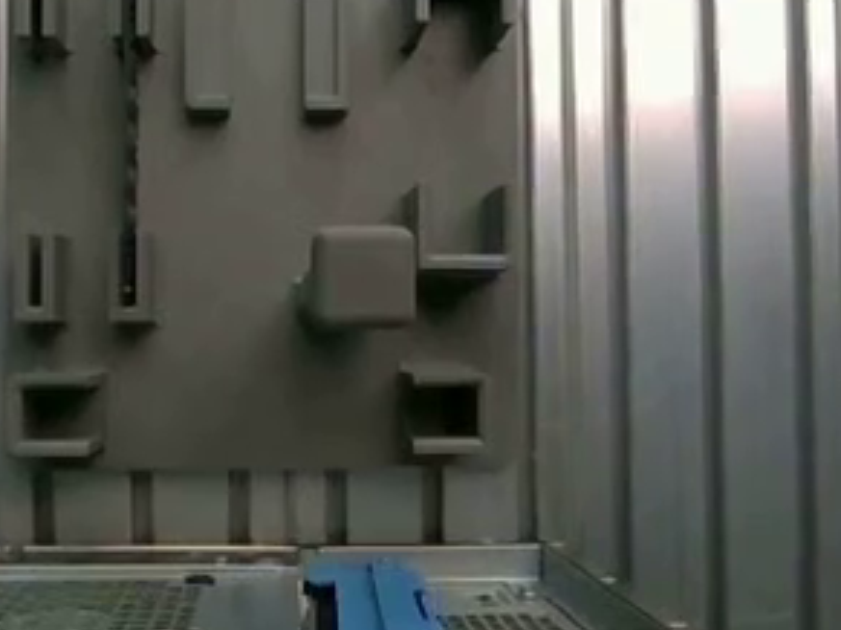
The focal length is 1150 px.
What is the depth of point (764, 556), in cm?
47.7
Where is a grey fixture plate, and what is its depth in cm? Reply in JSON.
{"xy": [304, 125], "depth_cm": 45.9}
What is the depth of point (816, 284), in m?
0.479
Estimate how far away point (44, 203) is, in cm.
45.5
